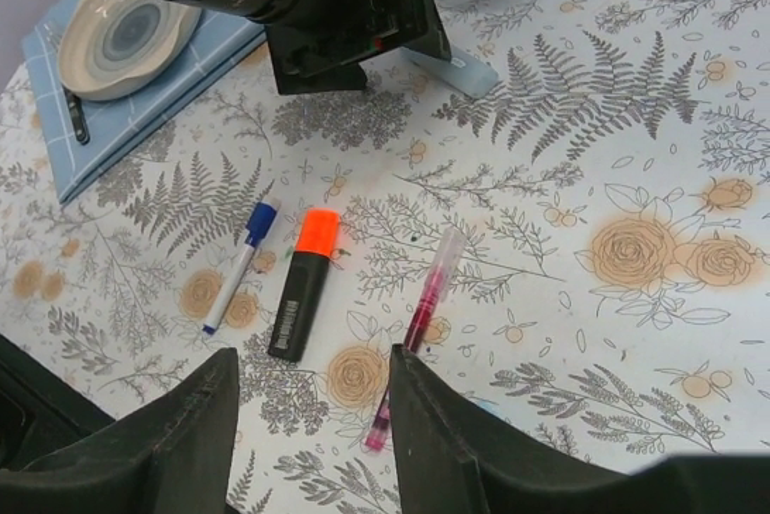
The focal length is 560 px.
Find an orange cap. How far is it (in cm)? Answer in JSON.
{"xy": [320, 223], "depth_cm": 38.0}
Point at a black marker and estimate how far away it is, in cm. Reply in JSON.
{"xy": [310, 259], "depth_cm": 37.2}
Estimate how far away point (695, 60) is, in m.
0.32
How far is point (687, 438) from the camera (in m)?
0.26
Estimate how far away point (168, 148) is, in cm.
50.5
